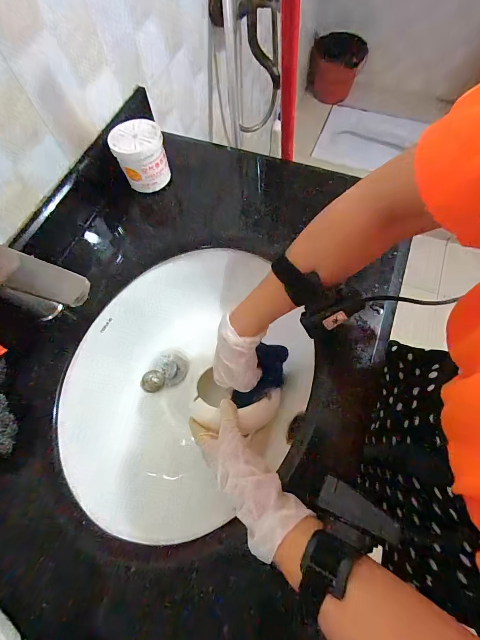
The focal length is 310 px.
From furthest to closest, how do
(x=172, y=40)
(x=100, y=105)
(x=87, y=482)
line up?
(x=172, y=40) > (x=100, y=105) > (x=87, y=482)

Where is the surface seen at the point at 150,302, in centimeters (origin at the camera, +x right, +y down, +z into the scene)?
(-14.7, -2.9, 50.7)

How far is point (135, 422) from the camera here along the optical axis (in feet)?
1.581

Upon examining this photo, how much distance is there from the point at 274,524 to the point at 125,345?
0.341 meters

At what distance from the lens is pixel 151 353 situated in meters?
0.540

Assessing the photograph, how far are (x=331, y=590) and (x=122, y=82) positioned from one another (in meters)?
0.708

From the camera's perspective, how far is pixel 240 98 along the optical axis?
842 millimetres

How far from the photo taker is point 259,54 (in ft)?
2.525

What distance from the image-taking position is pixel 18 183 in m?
0.402

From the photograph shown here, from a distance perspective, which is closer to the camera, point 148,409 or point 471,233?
point 471,233

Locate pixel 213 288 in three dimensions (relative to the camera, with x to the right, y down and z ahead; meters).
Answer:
(-0.048, -0.055, 0.550)

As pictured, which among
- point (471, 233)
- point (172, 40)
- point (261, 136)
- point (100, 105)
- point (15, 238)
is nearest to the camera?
point (471, 233)

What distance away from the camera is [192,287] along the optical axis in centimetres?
53.2

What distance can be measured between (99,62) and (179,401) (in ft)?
1.771

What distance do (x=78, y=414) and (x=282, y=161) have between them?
51.3 cm

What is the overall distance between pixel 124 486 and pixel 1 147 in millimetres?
446

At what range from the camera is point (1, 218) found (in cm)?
40.1

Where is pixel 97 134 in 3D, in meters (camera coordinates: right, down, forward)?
(-0.218, -0.284, 0.474)

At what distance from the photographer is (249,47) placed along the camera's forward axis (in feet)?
2.453

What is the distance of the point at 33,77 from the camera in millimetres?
364

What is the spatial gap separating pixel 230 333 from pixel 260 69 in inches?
31.24

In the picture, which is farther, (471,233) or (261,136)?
(261,136)

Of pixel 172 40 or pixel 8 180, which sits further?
pixel 172 40
